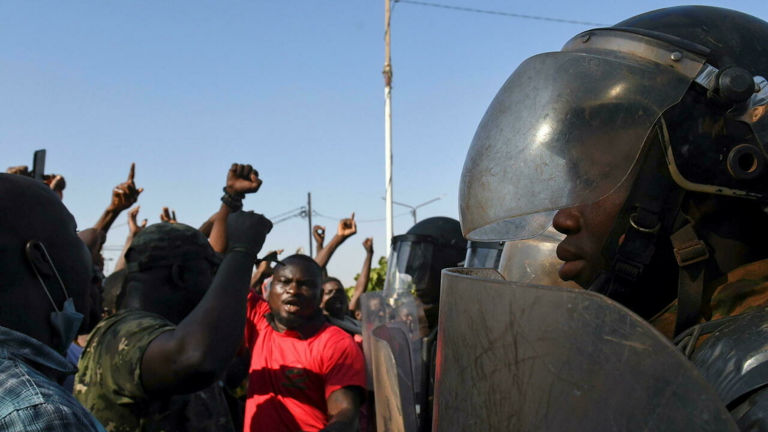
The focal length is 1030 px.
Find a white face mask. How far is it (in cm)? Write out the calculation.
Pixel: (63, 315)
Endpoints: (41, 243), (65, 353)
Size in the image = sqrt((65 - 41)**2 + (353 - 243)**2) = 113 px
Actual size ~ 16.0 cm
Distance from the camera = focal length * actual size / size in the image = 1030 * 16.0 / 113 = 145.8 cm
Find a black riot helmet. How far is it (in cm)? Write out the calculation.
Pixel: (424, 260)
Endpoints: (395, 297), (449, 218)
Size in the image = sqrt((449 - 395)**2 + (297 - 218)**2) = 96 px
Actual size ~ 26.4 cm
Distance from the camera = focal length * actual size / size in the image = 1030 * 26.4 / 96 = 283.2 cm
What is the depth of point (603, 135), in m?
1.167
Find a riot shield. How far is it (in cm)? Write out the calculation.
Pixel: (559, 363)
Endpoints: (439, 335), (727, 411)
Size in the image = sqrt((727 - 439)**2 + (411 - 335)**2) = 298 px
Actual size ~ 28.2 cm
Distance from the camera = focal length * actual size / size in the image = 1030 * 28.2 / 298 = 97.5 cm
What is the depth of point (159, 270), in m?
2.036
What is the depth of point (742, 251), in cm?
119.4
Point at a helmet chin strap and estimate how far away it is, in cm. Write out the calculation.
Pixel: (646, 233)
Endpoints: (660, 119), (675, 333)
Size in the image = sqrt((675 - 660)**2 + (333 - 119)**2) = 215 px
Actual size ~ 24.8 cm
Distance from the camera = focal length * actual size / size in the image = 1030 * 24.8 / 215 = 118.8 cm
